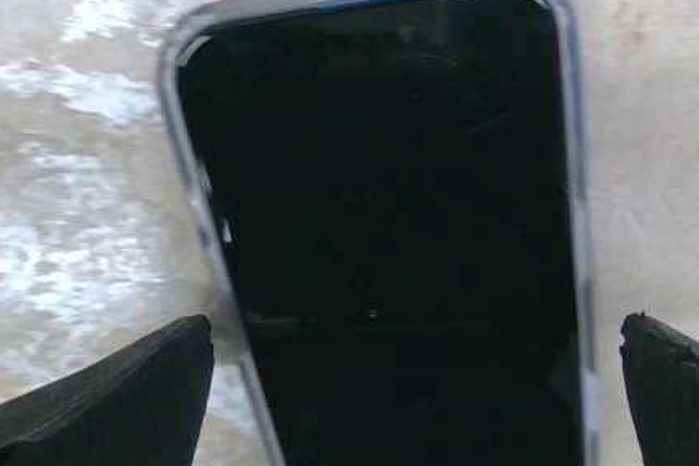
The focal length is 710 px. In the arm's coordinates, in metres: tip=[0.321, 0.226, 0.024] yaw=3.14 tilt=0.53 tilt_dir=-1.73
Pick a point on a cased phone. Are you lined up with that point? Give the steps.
Cased phone: at (386, 289)
Where the gripper would land: (410, 356)
Gap right in the image ≈ -0.005 m
Gap up in the image ≈ 0.016 m
Image right, in the arm's axes = (cos(yaw), sin(yaw)) = (cos(3.14), sin(3.14)) = (-1.000, 0.002)
Image up, in the arm's axes = (-sin(yaw), cos(yaw)) = (-0.002, -1.000)
Move = gap right × image right + gap up × image up = -0.005 × (-1.000, 0.002) + 0.016 × (-0.002, -1.000) = (0.005, -0.016) m
Goal = tip + move = (0.321, 0.226) + (0.005, -0.016) = (0.326, 0.210) m
Length of the move = √(0.005² + (-0.016)²) = 0.017 m
Lined up (within 0.02 m)? 0.017 < 0.02, so yes
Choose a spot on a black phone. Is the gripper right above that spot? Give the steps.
Black phone: at (370, 173)
Where the gripper would land: (410, 356)
Gap right in the image ≈ -0.008 m
Gap up in the image ≈ 0.041 m
Image right, in the arm's axes = (cos(yaw), sin(yaw)) = (cos(3.14), sin(3.14)) = (-1.000, 0.002)
Image up, in the arm's axes = (-sin(yaw), cos(yaw)) = (-0.002, -1.000)
Move = gap right × image right + gap up × image up = -0.008 × (-1.000, 0.002) + 0.041 × (-0.002, -1.000) = (0.008, -0.041) m
Goal = tip + move = (0.321, 0.226) + (0.008, -0.041) = (0.329, 0.185) m
Length of the move = √(0.008² + (-0.041)²) = 0.042 m
Lined up (within 0.02 m)? 0.042 ≥ 0.02, so no
